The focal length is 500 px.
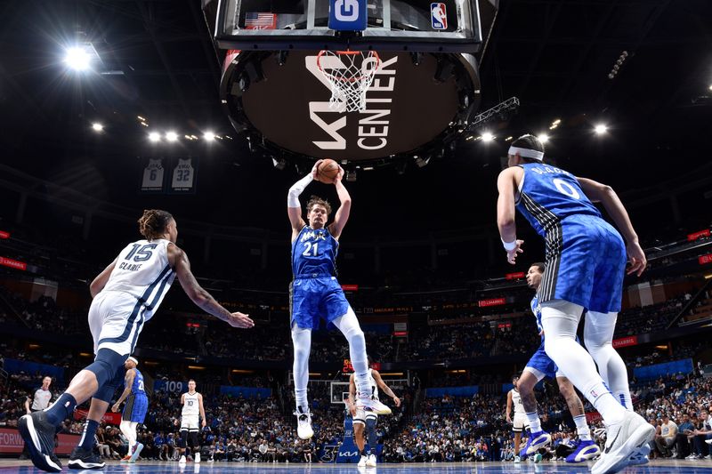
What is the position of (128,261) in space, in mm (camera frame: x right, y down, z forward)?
(-2055, 217, 4480)

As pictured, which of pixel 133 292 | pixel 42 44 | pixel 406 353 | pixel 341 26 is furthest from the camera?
pixel 406 353

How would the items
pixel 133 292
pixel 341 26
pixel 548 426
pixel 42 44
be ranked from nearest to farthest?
pixel 133 292
pixel 341 26
pixel 42 44
pixel 548 426

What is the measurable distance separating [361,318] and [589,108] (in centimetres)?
2444

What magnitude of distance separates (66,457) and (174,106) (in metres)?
13.9

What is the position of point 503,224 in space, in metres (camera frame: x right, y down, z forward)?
(1.00, -0.08, 3.38)

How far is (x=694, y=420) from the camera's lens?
633 inches

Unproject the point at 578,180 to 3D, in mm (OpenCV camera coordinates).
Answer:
(1750, -449, 3906)

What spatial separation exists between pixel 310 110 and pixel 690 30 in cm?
1477

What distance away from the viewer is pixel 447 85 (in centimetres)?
956

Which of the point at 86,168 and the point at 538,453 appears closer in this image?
the point at 538,453

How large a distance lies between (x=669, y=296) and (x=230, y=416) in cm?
2951

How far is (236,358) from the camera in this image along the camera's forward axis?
1357 inches

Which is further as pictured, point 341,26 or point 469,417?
point 469,417

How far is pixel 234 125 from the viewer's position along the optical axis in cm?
1089

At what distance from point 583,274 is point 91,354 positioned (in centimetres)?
3523

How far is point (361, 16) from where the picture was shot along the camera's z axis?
17.9ft

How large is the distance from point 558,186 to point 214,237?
37.3 m

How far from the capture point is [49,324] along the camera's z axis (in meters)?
29.1

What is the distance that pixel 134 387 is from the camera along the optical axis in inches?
428

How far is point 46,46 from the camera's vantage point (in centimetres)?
1800

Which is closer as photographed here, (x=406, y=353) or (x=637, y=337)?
(x=637, y=337)

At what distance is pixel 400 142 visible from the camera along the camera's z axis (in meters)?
11.2
